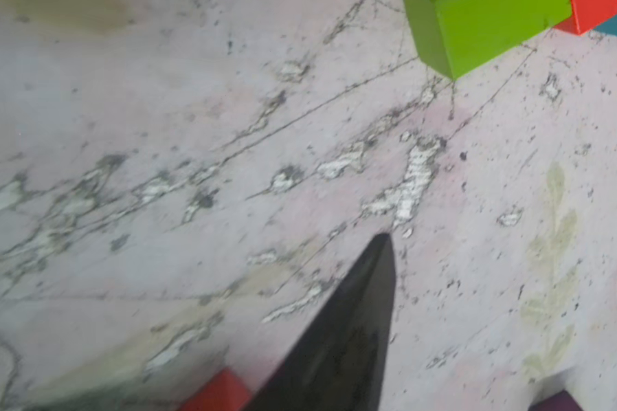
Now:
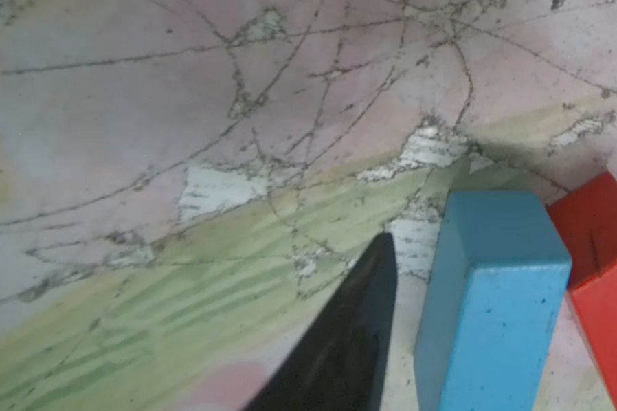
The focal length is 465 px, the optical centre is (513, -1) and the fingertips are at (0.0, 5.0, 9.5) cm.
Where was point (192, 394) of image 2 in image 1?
out of view
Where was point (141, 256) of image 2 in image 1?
out of view
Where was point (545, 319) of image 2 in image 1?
out of view
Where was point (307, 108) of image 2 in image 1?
out of view
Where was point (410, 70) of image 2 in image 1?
out of view
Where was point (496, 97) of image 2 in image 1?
[55, 354]
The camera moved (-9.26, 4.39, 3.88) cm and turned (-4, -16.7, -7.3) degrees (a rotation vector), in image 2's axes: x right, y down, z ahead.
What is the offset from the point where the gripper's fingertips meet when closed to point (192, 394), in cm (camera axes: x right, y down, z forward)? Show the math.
Same point in image 1: out of view, so can't triangulate
Estimated depth ≈ 12.6 cm
Right of the camera ≈ -8.7 cm
Down from the camera ≈ 10.1 cm
From the fingertips = (right, down, depth) − fingertips = (-8.7, 10.1, 12.6) − (0.0, 5.0, 9.5) = (-8.7, 5.1, 3.1) cm
Would closing now pinch that exact spot? no
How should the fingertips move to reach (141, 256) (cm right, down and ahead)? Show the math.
Same point in image 1: out of view, so can't triangulate
Estimated depth ≈ 11.3 cm
Right of the camera ≈ -9.1 cm
Down from the camera ≈ 5.9 cm
From the fingertips = (right, down, depth) − fingertips = (-9.1, 5.9, 11.3) − (0.0, 5.0, 9.5) = (-9.1, 0.9, 1.8) cm
Would closing now pinch that exact spot? no
